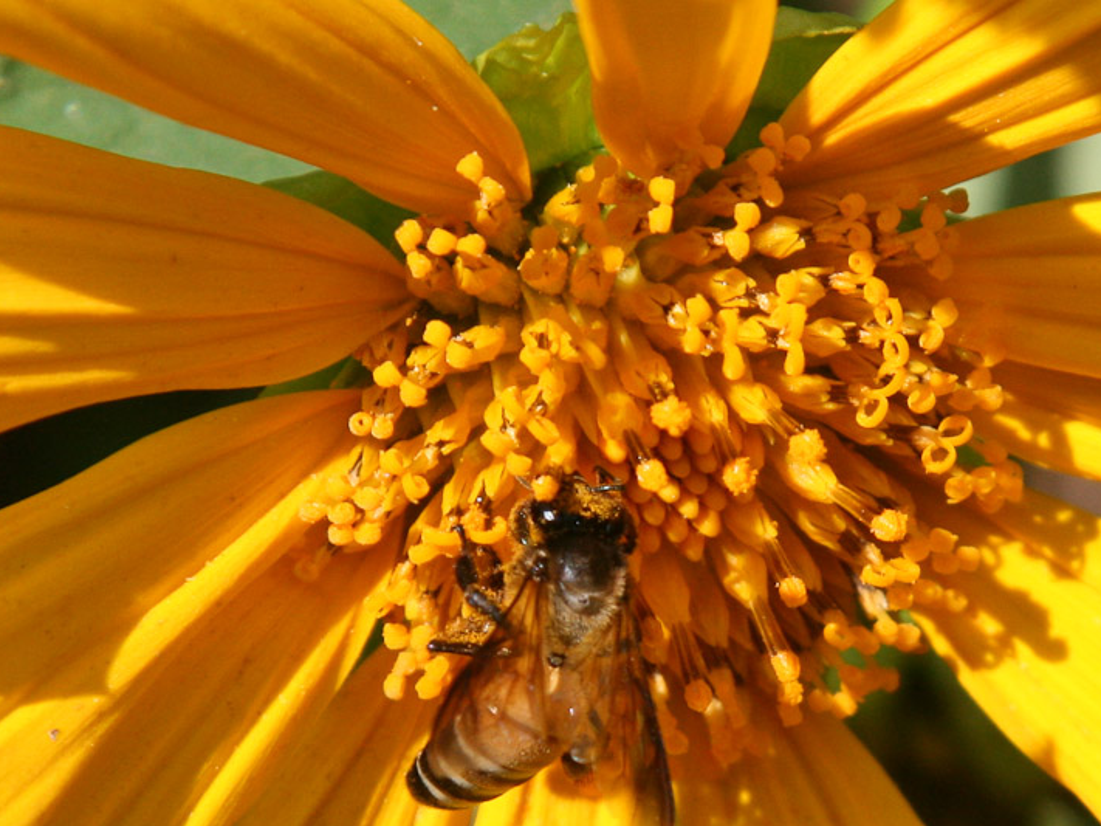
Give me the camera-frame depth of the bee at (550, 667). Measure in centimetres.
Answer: 8.8
